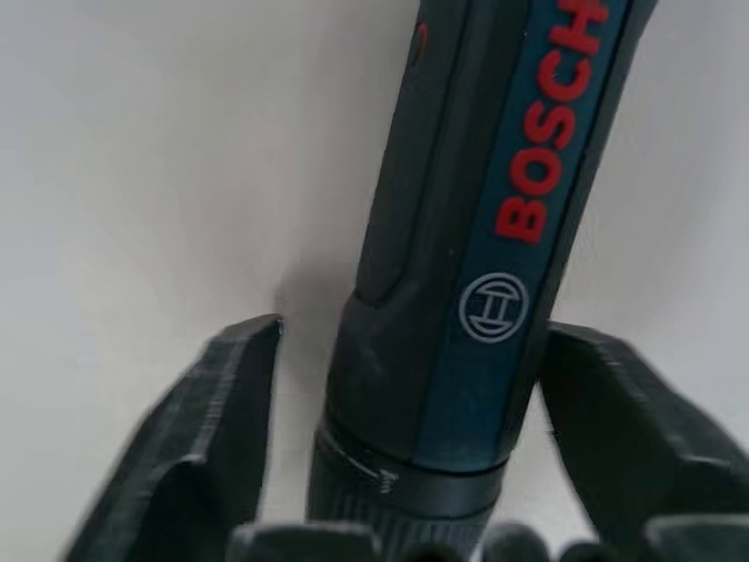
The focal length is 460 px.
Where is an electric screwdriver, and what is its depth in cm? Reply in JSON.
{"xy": [513, 82], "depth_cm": 6.4}
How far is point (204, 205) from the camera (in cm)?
8.9
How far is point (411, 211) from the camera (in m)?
0.072
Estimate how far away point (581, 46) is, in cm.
6.3
